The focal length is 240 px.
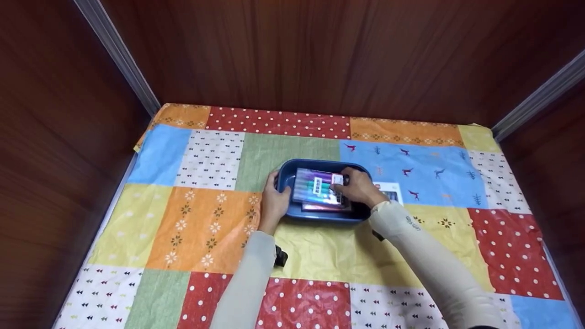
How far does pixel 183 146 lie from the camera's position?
2.415 feet

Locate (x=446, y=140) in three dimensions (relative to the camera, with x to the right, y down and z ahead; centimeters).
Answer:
(51.0, -8.3, 77.5)

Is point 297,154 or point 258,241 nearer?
point 258,241

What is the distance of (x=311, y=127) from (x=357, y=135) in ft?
0.493

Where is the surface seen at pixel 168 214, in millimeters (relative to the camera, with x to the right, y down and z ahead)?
(-313, 125, 628)

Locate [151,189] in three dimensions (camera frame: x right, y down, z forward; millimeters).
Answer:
(-375, 64, 660)

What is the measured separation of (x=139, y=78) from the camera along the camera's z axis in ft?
2.378

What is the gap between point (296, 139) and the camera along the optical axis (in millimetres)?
768

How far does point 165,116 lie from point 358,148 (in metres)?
0.633

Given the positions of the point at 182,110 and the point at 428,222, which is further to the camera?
the point at 182,110

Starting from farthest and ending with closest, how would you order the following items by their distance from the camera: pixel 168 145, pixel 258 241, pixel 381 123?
1. pixel 381 123
2. pixel 168 145
3. pixel 258 241

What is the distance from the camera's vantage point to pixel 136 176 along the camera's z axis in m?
0.676

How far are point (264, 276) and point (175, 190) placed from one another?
35.4 cm

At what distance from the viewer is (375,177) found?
2.305ft

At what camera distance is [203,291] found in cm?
54.3

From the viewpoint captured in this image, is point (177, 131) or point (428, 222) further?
point (177, 131)

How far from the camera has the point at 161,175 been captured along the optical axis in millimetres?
681

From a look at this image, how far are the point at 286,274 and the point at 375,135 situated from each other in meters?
0.510

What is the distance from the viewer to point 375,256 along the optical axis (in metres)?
0.587

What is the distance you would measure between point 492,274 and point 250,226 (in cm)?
59.8

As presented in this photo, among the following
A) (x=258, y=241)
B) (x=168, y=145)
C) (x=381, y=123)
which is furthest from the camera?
(x=381, y=123)

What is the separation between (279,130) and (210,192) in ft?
0.961

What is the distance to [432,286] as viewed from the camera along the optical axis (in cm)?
40.4
